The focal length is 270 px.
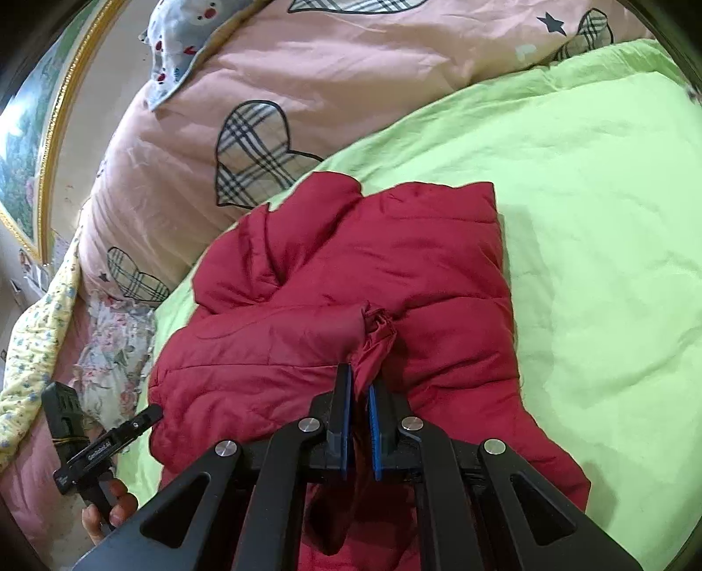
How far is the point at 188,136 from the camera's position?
0.298 meters

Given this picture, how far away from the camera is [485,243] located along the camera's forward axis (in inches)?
5.48

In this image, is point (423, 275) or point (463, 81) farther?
point (463, 81)

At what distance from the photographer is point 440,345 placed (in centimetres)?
12.0

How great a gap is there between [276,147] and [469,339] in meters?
0.362

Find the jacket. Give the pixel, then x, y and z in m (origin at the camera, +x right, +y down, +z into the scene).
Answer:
(417, 264), at (0.032, -0.018, 0.139)

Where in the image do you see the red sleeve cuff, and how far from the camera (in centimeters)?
(375, 330), 12.5 centimeters

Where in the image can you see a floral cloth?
[110,352]

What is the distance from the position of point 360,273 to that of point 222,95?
35.3 cm

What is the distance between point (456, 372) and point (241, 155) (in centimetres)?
40.0

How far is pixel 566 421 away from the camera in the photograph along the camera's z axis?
3.90 inches

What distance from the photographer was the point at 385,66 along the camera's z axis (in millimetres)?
244

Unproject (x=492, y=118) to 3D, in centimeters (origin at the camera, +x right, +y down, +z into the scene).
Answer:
(16.2, -21.4, 23.9)

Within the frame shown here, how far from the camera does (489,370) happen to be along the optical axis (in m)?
0.111

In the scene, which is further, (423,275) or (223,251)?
(223,251)

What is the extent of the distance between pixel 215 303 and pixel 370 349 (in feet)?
0.898

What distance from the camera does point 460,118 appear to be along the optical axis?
0.261 metres

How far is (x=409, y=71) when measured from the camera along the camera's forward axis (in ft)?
0.804

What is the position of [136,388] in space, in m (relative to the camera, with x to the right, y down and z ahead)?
(-0.612, 0.253, 0.537)

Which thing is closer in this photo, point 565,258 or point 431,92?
point 565,258
